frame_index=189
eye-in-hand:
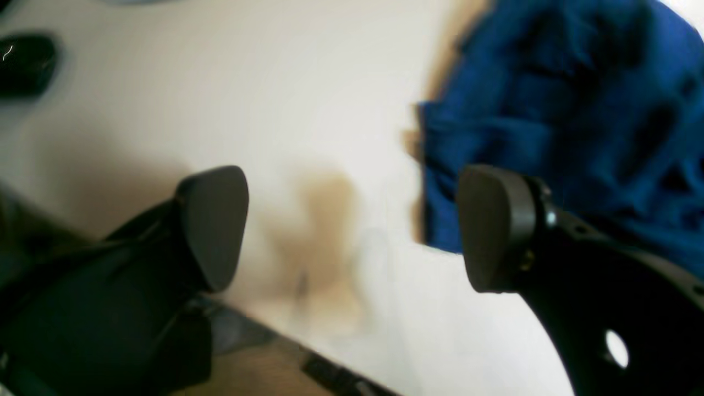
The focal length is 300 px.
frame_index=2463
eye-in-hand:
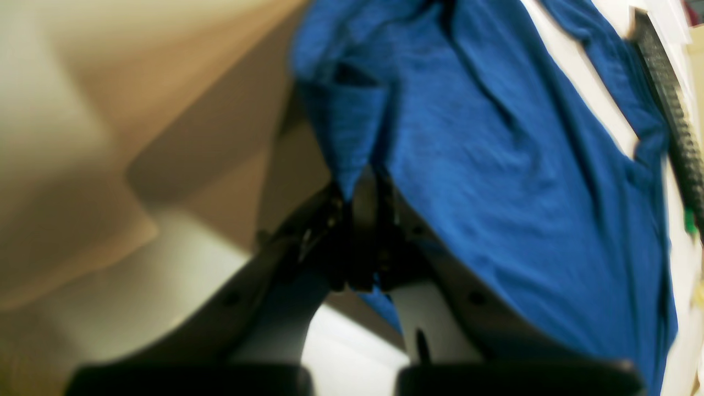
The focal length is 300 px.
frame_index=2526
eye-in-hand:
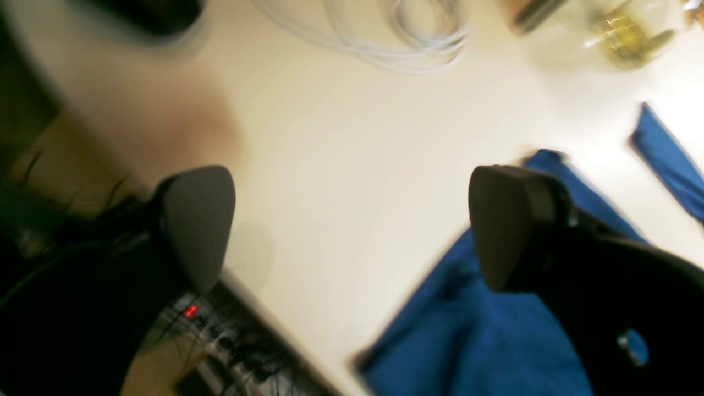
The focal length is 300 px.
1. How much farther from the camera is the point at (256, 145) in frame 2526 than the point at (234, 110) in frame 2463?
93 mm
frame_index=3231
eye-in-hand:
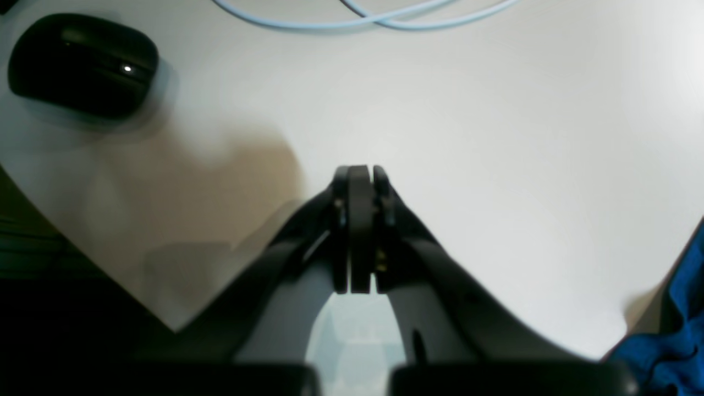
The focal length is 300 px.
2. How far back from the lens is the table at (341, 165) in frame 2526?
265 mm
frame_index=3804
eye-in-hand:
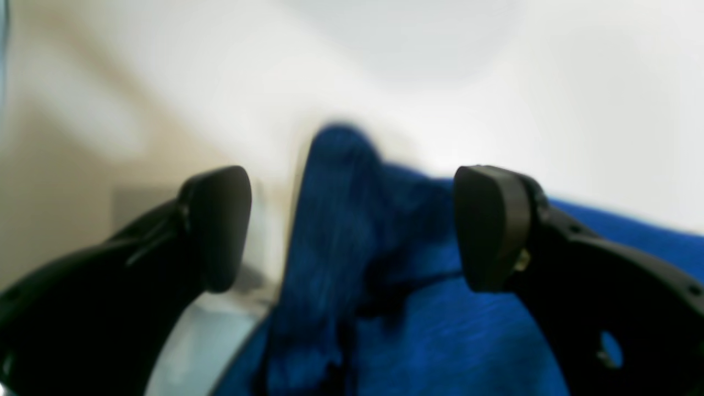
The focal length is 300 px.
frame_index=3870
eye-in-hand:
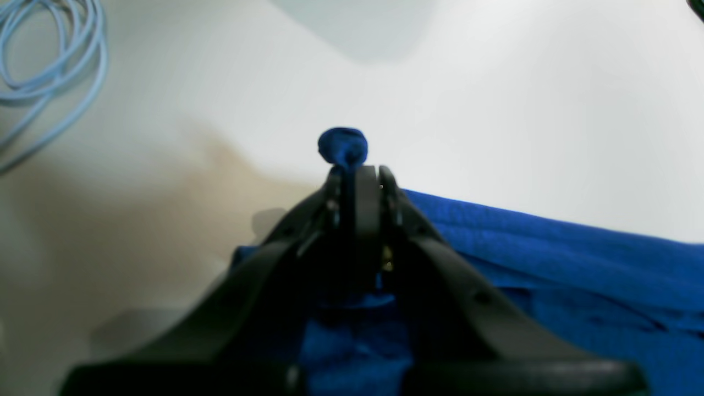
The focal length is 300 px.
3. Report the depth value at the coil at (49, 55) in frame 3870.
194 mm
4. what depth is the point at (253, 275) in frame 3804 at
128 mm
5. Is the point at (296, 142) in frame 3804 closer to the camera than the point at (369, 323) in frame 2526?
yes
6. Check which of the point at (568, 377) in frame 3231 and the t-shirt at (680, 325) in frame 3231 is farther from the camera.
the t-shirt at (680, 325) in frame 3231
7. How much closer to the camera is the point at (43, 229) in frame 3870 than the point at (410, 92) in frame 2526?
140 mm
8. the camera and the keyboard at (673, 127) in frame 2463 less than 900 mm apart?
yes
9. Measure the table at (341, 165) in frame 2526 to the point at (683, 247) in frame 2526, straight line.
429 mm
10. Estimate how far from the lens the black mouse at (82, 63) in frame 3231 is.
180 mm
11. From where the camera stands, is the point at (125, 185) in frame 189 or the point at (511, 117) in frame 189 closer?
the point at (511, 117) in frame 189
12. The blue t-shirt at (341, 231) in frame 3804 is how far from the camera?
116 mm
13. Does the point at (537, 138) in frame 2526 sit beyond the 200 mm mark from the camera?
yes
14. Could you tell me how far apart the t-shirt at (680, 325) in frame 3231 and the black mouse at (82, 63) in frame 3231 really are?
367 mm
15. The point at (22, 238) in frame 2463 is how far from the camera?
110 mm
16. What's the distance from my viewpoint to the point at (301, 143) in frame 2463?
166 mm
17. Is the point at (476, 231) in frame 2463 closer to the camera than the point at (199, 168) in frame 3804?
no
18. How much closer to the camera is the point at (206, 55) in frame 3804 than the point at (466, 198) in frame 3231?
39 mm
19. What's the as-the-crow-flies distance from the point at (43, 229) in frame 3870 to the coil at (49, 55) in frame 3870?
117 mm
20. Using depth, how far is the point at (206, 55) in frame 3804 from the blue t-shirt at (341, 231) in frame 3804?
99 mm
